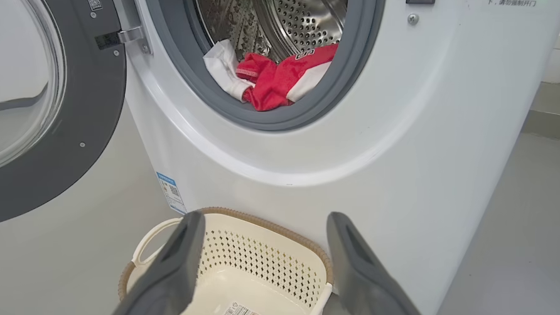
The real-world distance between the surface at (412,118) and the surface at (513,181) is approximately 0.658 m.
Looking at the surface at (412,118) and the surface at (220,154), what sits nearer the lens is the surface at (412,118).
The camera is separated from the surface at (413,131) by 0.293 m.
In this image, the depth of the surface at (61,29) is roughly 0.396 m.
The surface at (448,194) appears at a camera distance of 0.302 m.
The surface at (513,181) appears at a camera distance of 0.769 m.
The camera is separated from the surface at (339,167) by 0.376 m.
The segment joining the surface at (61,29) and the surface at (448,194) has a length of 0.497 m.
